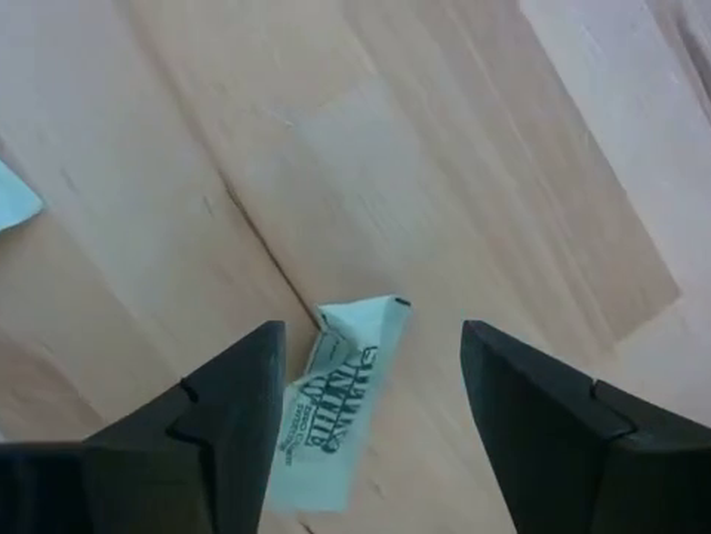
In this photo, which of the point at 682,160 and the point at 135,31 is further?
the point at 682,160

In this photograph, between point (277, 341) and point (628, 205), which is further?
point (628, 205)

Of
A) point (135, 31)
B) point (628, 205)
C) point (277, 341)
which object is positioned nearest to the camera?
point (277, 341)

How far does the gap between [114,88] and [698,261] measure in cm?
17.0

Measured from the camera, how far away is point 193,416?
62mm

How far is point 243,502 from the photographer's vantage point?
73 millimetres

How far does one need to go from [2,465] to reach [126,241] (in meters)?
0.098

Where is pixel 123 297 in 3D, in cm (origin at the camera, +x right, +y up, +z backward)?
(-6.0, -0.8, -12.3)

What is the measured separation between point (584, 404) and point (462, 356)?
4.1 cm

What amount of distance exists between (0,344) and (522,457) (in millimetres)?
126

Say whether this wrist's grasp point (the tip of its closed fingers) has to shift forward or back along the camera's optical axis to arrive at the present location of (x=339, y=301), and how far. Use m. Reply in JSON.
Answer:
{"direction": "forward", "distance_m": 0.022}

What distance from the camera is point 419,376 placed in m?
0.136

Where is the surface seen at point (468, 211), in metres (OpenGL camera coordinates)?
(0.031, 0.015, -0.134)

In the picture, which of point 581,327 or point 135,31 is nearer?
point 135,31

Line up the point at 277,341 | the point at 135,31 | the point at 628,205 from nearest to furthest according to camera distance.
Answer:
the point at 277,341, the point at 135,31, the point at 628,205

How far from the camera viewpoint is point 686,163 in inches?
5.59

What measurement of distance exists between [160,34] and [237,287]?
6.7cm

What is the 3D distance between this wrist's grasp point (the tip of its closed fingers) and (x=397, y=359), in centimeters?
2.7

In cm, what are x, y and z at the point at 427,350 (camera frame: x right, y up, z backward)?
(2.0, -2.3, -13.6)

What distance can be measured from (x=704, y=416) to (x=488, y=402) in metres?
0.099

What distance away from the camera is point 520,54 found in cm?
13.3

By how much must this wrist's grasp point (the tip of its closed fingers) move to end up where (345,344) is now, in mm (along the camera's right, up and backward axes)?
(-10, -2, -18)

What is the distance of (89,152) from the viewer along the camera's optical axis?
0.119 metres

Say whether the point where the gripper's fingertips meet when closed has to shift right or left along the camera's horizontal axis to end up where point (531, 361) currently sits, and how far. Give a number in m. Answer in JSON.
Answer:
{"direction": "right", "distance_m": 0.024}

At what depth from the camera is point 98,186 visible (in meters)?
0.120

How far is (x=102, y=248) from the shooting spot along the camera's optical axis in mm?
122

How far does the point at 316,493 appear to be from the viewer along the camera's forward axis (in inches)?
5.11
